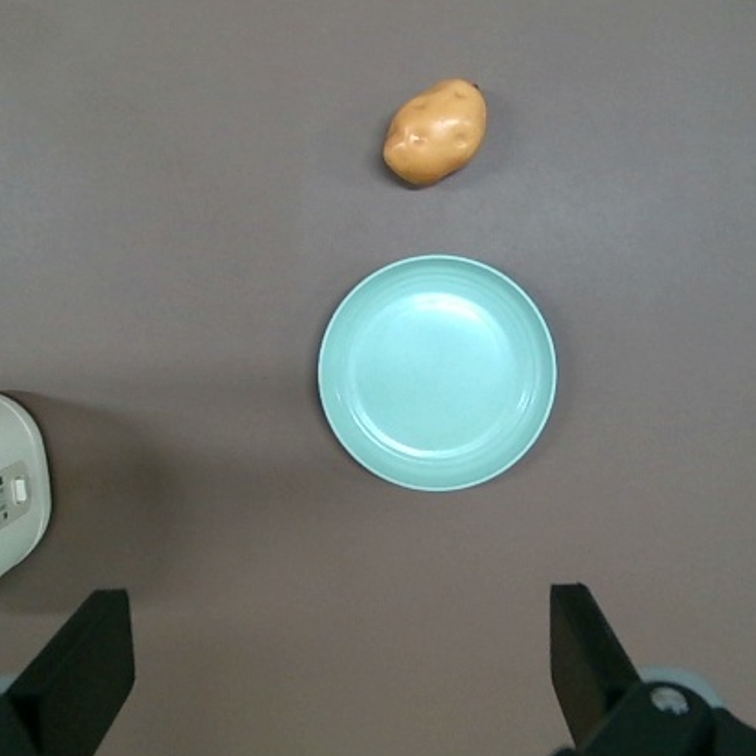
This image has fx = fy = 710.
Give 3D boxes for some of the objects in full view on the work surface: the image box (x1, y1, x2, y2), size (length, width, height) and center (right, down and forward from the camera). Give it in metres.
turquoise plate: [318, 256, 556, 491], [0.193, 0.191, 0.019], [0.050, -0.003, 0.602] m

